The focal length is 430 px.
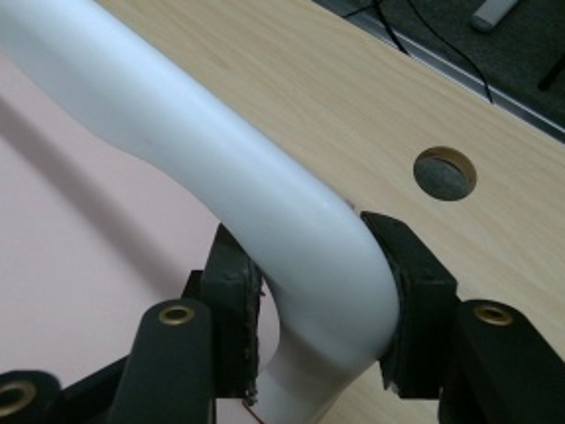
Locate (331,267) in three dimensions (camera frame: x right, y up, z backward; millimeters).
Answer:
(9, -10, -78)

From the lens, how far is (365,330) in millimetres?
80

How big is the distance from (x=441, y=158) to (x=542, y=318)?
14.2cm

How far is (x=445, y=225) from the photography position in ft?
1.069

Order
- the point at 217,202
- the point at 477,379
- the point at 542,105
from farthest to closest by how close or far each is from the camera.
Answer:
1. the point at 542,105
2. the point at 217,202
3. the point at 477,379

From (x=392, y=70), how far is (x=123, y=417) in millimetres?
391

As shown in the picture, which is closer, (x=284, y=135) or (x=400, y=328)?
(x=400, y=328)

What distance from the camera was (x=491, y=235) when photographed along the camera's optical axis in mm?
322

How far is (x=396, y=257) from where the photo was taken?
0.272ft

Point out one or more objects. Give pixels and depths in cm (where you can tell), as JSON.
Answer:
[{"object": "lid", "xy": [2, 229]}, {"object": "white handle", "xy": [180, 133], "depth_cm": 8.1}]

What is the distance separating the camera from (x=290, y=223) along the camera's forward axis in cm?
7.8

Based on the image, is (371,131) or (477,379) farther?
(371,131)

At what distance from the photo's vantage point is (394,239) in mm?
89

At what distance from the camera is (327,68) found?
0.390m

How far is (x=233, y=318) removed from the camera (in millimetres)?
76

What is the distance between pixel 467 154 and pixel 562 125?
0.975 metres

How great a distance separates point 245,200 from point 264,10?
39.3 cm

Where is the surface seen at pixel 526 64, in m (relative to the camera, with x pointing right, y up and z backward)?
(0.676, 0.410, -1.206)
